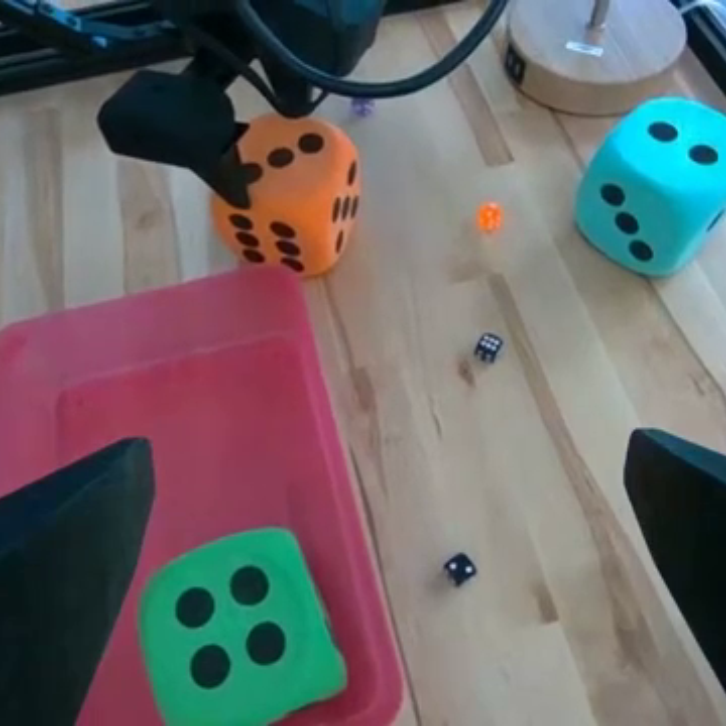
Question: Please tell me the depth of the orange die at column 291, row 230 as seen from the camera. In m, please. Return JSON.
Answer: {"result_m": 0.410}

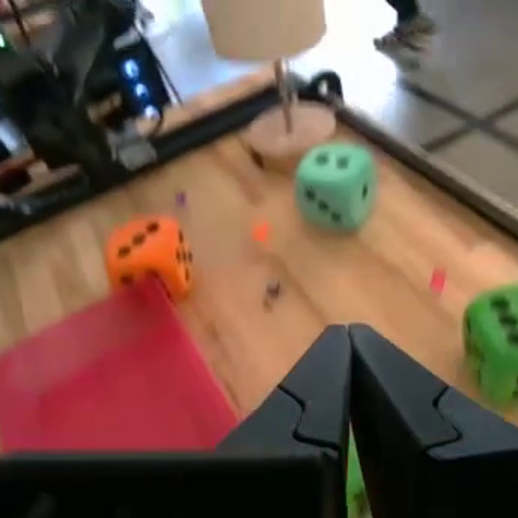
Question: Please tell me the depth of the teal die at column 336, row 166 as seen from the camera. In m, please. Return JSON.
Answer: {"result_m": 0.594}

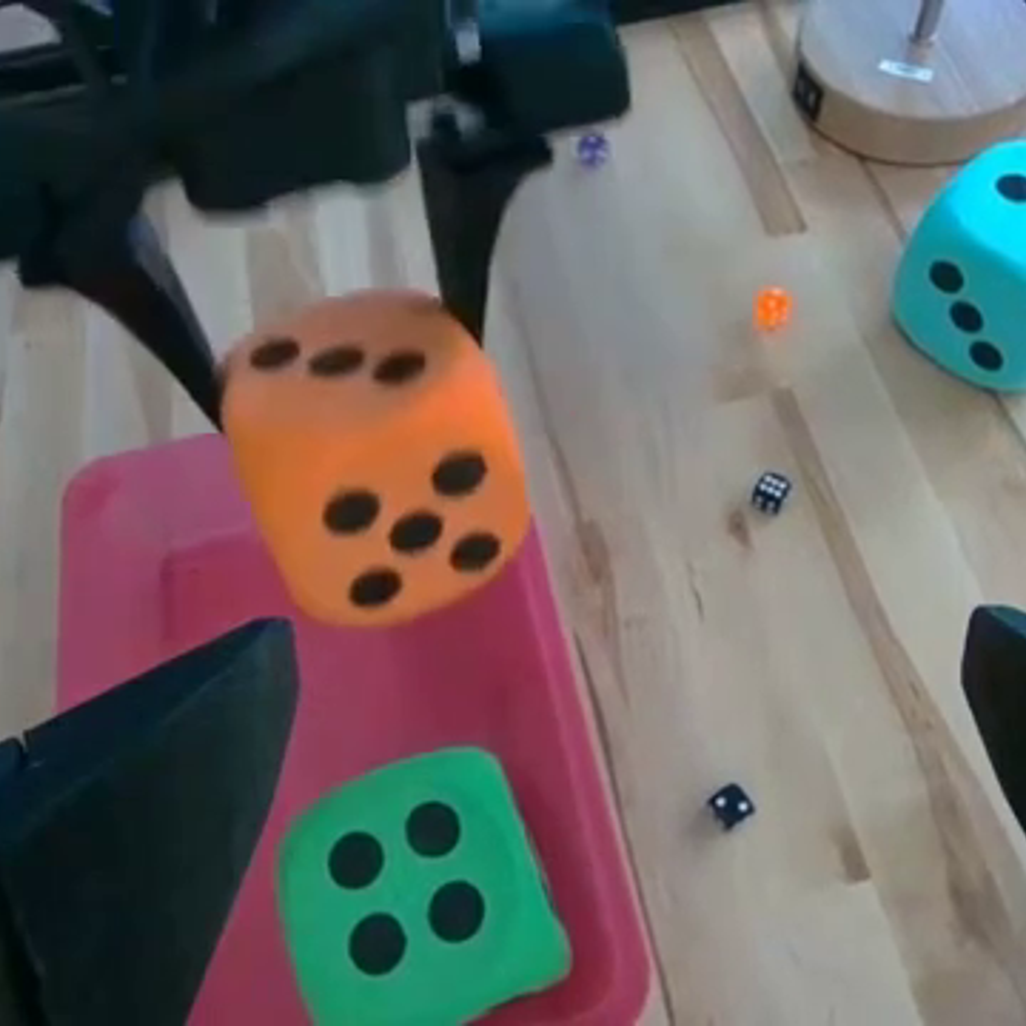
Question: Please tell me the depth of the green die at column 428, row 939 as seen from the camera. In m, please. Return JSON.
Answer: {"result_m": 0.277}

